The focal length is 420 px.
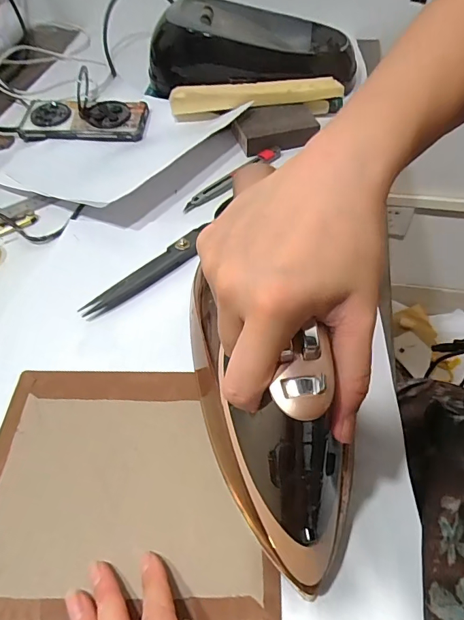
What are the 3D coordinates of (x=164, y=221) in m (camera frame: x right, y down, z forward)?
(-0.076, -0.099, 0.465)

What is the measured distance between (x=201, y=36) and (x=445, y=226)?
746 mm

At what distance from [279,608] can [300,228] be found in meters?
0.22

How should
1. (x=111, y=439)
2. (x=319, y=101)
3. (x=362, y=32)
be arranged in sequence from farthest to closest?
(x=362, y=32)
(x=319, y=101)
(x=111, y=439)

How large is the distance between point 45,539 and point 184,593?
3.82 inches

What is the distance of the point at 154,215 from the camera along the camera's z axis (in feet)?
1.56

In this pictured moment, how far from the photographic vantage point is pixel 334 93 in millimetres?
560

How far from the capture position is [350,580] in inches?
9.81

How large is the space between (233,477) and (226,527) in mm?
42

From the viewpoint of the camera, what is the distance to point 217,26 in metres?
0.61

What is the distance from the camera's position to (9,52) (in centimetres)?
73.3

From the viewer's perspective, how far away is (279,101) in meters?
0.57

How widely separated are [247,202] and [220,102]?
0.44 m

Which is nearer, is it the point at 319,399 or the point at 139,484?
the point at 319,399

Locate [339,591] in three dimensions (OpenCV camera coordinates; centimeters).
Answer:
(6.3, 16.6, 24.6)

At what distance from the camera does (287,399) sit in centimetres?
18.9

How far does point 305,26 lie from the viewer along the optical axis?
0.67m

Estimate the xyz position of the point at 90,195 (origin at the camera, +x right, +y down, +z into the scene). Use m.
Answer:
(-0.212, -0.171, 0.623)

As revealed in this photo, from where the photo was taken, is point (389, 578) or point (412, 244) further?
point (412, 244)

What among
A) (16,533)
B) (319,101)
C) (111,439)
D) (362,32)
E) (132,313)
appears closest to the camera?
(16,533)

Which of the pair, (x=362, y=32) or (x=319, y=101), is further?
(x=362, y=32)

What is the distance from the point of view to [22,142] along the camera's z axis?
572 mm

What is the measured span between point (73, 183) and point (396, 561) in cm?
59.4
